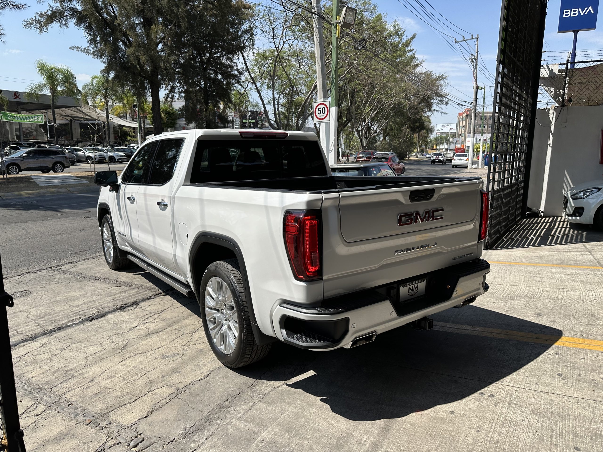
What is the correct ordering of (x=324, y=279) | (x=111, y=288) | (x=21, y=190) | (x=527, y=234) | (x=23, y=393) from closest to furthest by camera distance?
(x=324, y=279)
(x=23, y=393)
(x=111, y=288)
(x=527, y=234)
(x=21, y=190)

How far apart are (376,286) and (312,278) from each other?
571 mm

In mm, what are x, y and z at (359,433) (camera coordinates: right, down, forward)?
(370, 1335, 2908)

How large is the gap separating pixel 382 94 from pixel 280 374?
4356 cm

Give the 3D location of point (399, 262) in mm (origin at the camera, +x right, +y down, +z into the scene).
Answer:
(715, 268, 3307)

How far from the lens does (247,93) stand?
33938mm

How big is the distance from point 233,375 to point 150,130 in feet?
227

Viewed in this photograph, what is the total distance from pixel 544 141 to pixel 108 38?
2215 centimetres

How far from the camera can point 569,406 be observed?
310cm

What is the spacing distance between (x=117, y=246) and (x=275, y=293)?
4147 millimetres

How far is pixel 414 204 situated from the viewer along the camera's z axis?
3326 mm

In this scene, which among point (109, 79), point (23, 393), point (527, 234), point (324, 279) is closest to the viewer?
point (324, 279)

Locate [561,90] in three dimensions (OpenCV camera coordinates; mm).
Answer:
(6806, -3549, 11844)

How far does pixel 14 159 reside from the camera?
2856cm

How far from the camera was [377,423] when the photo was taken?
3008mm

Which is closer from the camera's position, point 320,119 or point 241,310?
point 241,310

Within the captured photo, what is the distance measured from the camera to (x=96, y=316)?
16.3 feet

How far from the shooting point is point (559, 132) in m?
11.7

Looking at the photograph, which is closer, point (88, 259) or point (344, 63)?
point (88, 259)

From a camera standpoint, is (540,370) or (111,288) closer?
(540,370)

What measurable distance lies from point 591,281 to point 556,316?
5.32 ft

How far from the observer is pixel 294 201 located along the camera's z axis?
284 cm

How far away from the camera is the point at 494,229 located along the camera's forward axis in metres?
8.70
